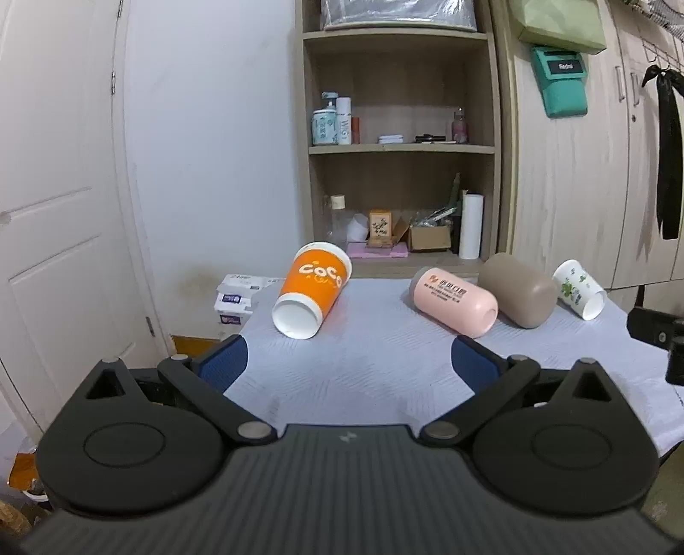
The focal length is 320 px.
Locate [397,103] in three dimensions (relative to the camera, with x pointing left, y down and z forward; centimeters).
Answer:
(-16.8, -52.1, 94.5)

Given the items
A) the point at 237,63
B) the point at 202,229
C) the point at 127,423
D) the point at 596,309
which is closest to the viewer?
the point at 127,423

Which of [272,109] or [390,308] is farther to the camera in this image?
[272,109]

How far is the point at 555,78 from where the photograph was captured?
20.58 inches

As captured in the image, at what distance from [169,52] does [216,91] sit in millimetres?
327

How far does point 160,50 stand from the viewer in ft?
3.13

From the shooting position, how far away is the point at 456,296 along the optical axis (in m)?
0.37

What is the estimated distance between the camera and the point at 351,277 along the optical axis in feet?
2.71

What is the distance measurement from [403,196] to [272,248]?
1.784ft

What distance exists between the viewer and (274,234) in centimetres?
121.0

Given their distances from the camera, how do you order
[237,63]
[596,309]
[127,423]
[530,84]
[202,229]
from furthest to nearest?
[202,229]
[237,63]
[530,84]
[596,309]
[127,423]

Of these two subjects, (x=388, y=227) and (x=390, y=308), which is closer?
(x=390, y=308)

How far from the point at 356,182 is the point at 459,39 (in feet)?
1.89

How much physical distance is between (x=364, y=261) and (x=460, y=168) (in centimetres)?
46.2

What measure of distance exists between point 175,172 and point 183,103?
0.29 metres

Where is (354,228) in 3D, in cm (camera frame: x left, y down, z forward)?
(-2.7, -11.0, 100.3)

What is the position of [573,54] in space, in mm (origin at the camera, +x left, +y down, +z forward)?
(-546, -502, 488)

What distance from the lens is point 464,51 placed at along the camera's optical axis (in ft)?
2.37

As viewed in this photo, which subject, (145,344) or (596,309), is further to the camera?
(145,344)

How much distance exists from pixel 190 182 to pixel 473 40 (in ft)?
3.69

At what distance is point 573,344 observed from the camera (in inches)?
12.83

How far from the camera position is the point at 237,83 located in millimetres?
1018

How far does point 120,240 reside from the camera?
1.10 m
